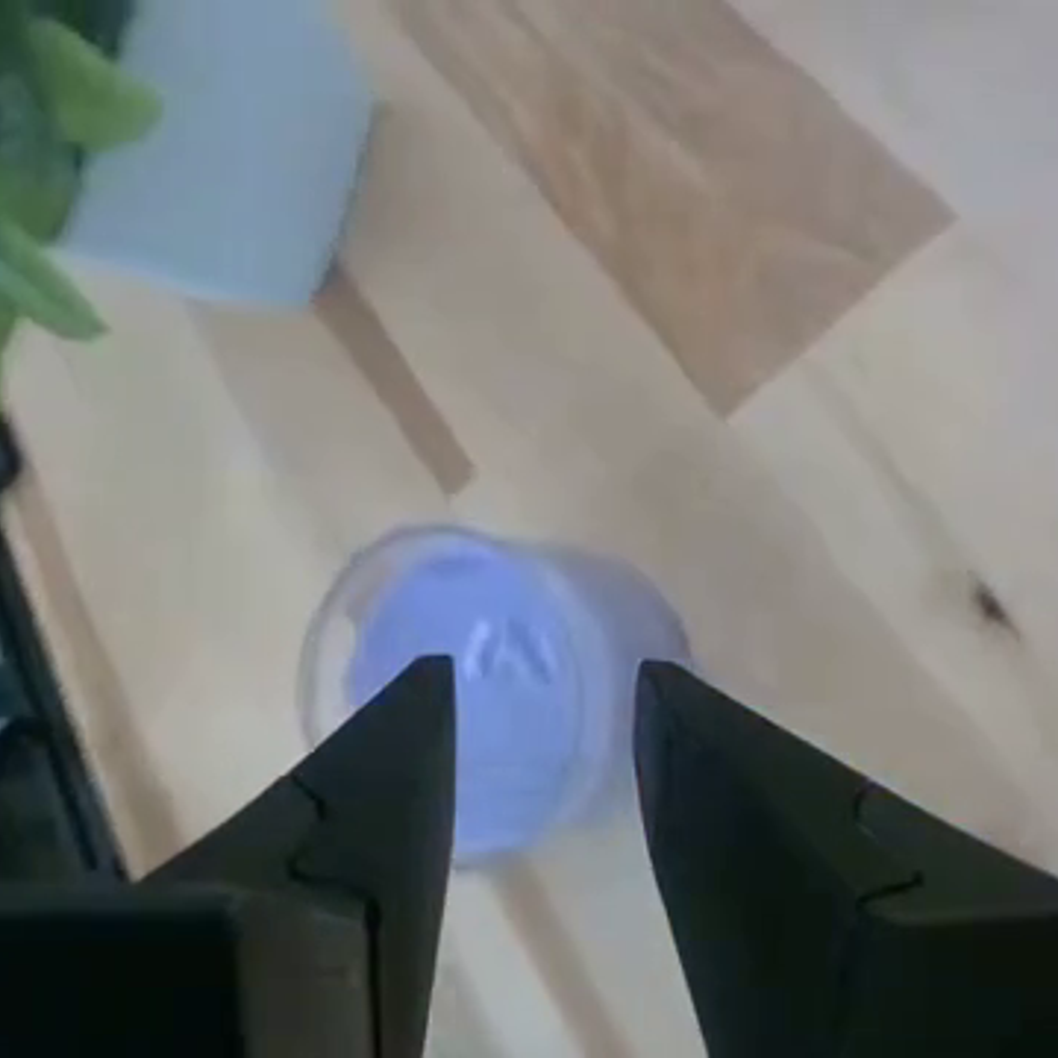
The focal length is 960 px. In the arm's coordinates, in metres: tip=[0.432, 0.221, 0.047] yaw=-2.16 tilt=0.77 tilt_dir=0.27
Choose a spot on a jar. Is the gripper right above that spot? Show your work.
Jar: at (486, 662)
Where the gripper would land: (738, 682)
Gap right in the picture ≈ -0.023 m
Gap up in the picture ≈ 0.004 m
Picture right, in the arm's axes = (cos(yaw), sin(yaw)) = (cos(-2.16), sin(-2.16)) = (-0.556, -0.831)
Picture up, in the arm's axes = (-sin(yaw), cos(yaw)) = (0.831, -0.556)
Move = gap right × picture right + gap up × picture up = -0.023 × (-0.556, -0.831) + 0.004 × (0.831, -0.556) = (0.016, 0.017) m
Target = tip + move = (0.432, 0.221) + (0.016, 0.017) = (0.448, 0.238) m
Length of the move = √(0.016² + 0.017²) = 0.023 m
Lined up (within 0.02 m)? 0.023 ≥ 0.02, so no
